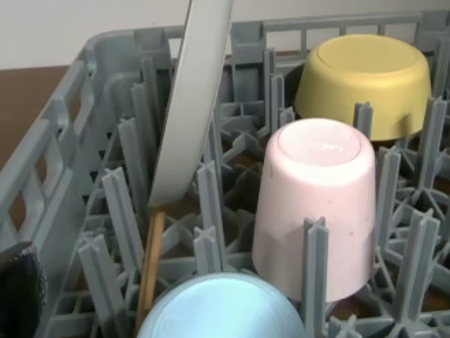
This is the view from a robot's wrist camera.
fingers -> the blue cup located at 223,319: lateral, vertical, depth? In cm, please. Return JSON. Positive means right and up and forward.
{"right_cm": -1.1, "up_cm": -6.4, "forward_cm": 4.0}
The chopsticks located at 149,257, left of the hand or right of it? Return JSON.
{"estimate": "left"}
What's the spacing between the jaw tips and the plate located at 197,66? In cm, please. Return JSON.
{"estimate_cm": 14.7}
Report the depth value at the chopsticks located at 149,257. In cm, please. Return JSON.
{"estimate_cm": 28.8}
